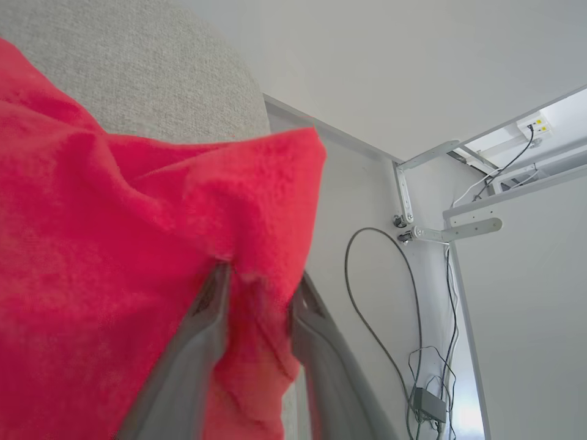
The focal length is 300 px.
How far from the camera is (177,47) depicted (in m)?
0.246

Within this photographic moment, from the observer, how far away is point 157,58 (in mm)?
224

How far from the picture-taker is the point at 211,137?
0.237 m

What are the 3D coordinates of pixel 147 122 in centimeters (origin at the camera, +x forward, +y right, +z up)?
(19.7, -10.1, 6.8)

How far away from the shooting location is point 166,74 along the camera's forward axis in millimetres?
226

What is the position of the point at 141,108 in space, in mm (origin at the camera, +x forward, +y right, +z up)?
(197, -106, 78)

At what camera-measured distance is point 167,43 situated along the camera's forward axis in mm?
238

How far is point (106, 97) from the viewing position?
0.180m

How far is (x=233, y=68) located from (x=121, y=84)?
13.1cm

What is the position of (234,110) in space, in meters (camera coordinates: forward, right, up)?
(0.273, -0.055, 0.102)

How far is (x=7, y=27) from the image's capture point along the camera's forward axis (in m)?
0.147

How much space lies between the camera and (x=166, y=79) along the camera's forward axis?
0.223 meters

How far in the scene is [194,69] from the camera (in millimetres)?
251
